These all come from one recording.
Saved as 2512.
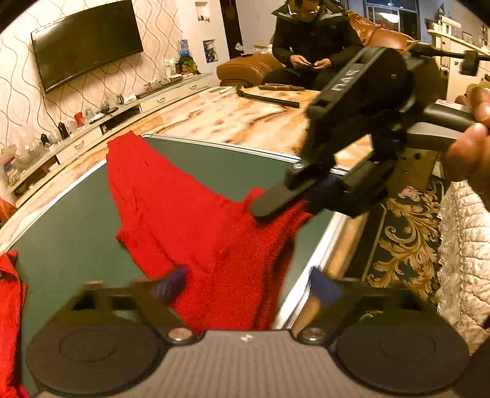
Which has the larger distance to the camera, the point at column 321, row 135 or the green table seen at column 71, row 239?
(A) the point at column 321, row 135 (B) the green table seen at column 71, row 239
(B) the green table seen at column 71, row 239
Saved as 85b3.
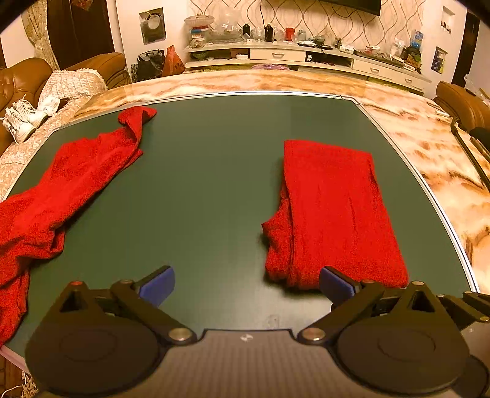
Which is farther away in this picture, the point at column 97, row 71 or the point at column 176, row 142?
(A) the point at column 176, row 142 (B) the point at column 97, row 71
(B) the point at column 97, row 71
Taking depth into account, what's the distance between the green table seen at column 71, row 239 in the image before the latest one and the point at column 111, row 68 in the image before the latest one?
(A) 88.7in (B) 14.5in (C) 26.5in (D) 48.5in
(A) 88.7in
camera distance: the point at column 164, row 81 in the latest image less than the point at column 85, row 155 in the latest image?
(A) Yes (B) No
(B) No
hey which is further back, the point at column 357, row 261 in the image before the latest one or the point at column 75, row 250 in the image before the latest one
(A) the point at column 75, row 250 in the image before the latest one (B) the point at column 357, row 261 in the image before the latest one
(B) the point at column 357, row 261 in the image before the latest one
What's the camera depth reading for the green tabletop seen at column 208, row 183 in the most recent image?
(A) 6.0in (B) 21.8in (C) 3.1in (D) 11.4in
(D) 11.4in
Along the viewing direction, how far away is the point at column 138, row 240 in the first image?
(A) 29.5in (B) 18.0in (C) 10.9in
(C) 10.9in
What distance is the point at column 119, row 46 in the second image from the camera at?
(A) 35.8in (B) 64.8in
(B) 64.8in
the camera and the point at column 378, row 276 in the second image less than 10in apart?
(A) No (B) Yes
(B) Yes
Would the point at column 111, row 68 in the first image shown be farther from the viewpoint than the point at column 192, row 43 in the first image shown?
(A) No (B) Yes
(A) No
